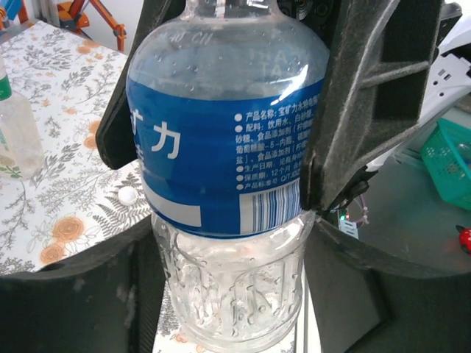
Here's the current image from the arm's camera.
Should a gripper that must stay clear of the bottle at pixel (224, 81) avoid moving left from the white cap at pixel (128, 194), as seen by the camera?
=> no
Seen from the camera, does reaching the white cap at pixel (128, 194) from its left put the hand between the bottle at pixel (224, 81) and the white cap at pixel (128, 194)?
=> no
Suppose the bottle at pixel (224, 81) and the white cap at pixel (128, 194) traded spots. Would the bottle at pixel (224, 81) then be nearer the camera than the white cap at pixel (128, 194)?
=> no
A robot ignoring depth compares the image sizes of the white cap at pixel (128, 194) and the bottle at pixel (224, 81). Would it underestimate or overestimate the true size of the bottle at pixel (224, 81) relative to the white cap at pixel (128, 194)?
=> overestimate
